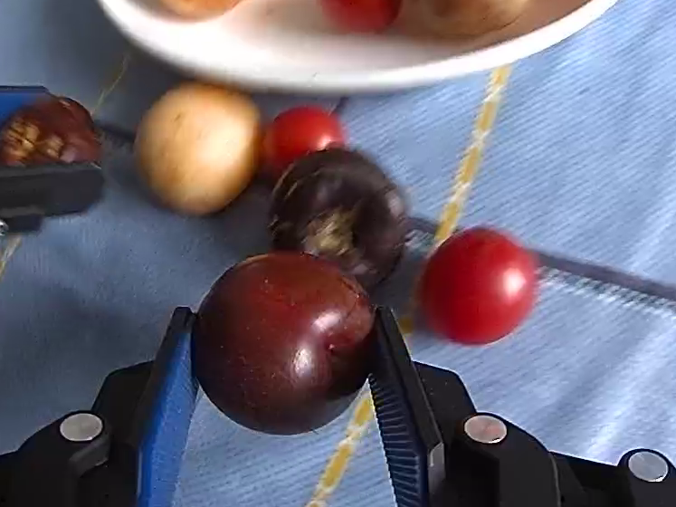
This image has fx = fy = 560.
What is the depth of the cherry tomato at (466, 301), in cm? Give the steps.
Physical size ≈ 3.1 cm
Edges: (441, 336), (512, 239)
Apparent size = √((512 - 441)² + (336 - 239)²) = 120 px
Distance = focal length × physical size / apparent size = 560 × 3.1 / 120 = 14.5 cm
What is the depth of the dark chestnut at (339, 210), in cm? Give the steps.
Physical size ≈ 3.9 cm
Edges: (277, 183), (404, 238)
Apparent size = √((404 - 277)² + (238 - 183)²) = 138 px
Distance = focal length × physical size / apparent size = 560 × 3.9 / 138 = 15.8 cm
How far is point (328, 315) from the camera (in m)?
0.10
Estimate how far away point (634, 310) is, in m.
0.14
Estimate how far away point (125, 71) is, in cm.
23.9
